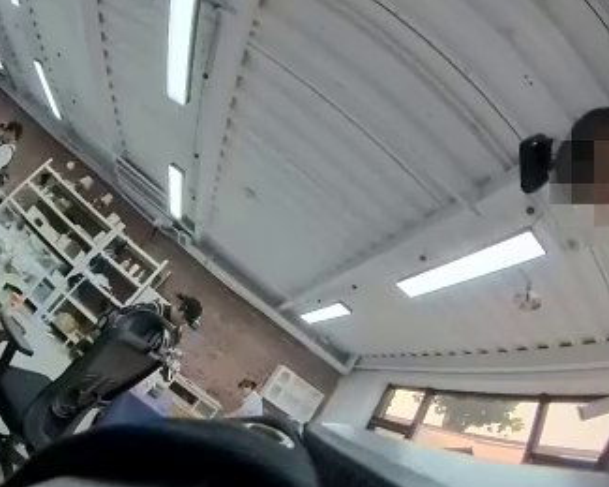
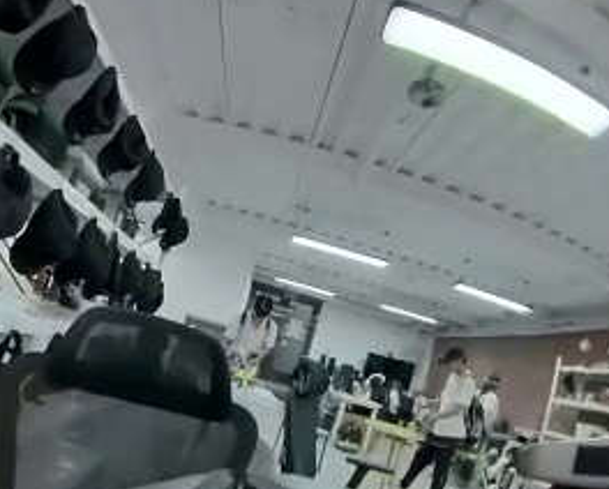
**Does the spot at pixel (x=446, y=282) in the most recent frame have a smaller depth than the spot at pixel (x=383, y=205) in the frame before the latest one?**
nope

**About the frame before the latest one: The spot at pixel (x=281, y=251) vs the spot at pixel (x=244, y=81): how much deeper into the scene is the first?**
1.82 meters

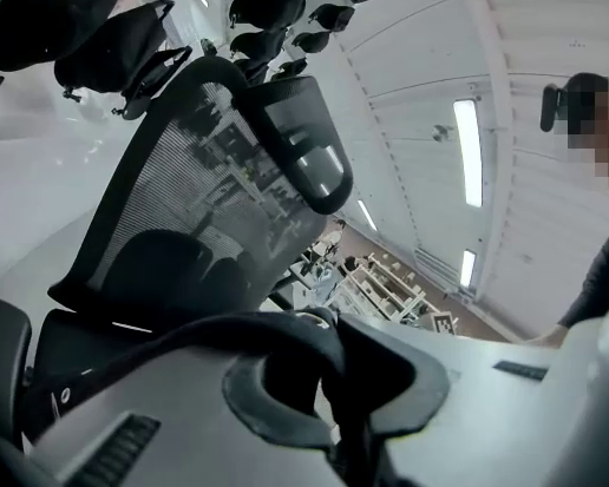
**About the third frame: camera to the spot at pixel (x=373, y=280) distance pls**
4.79 meters

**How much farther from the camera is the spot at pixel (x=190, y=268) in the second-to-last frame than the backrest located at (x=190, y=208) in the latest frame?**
4.61 meters

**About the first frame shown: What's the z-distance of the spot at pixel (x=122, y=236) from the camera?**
4.19 meters

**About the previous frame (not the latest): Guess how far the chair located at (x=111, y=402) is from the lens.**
0.56 meters

